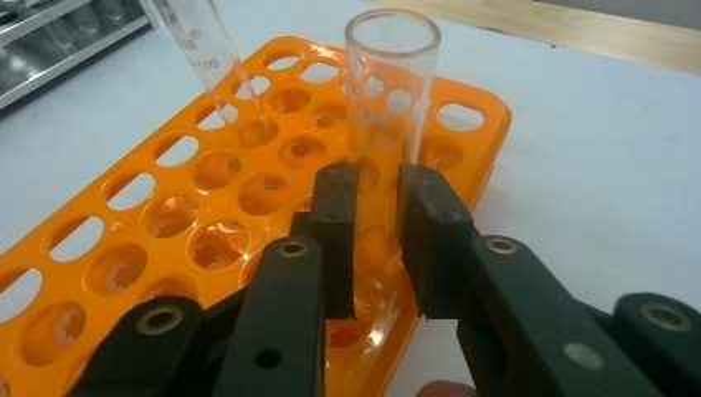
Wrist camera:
Q1. Distance of the orange rack at pixel (205, 205) relative to point (548, 91)?
A1. 208 millimetres

Q2. Distance of point (515, 176) relative to point (455, 47)?
A2. 117 millimetres

Q3. Distance of point (113, 114) relative to point (440, 328)?
A3. 234 millimetres

Q4. Distance of point (275, 215) relative to point (490, 363)?
A4. 76 millimetres

Q5. I want to know how far point (113, 114) is from the camera.
A5. 231 millimetres

Q6. Depth of the orange rack at pixel (205, 205) from the viewer?
A6. 122 millimetres

